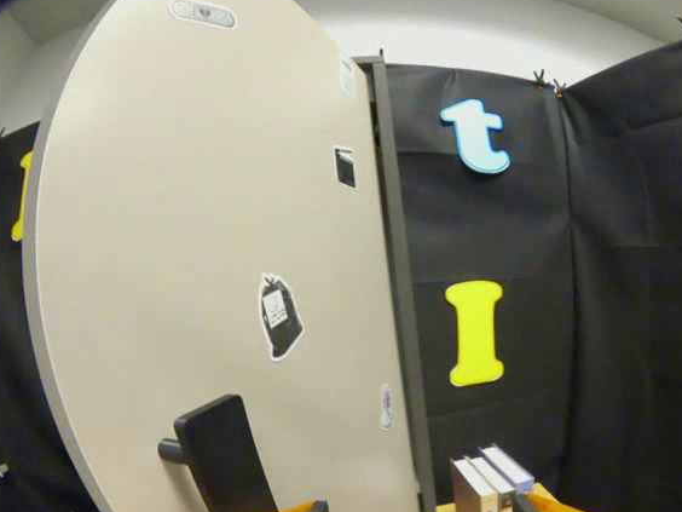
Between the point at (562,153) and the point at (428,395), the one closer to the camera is the point at (428,395).
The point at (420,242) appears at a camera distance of 96.2 centimetres.
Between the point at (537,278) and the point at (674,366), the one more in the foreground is the point at (674,366).
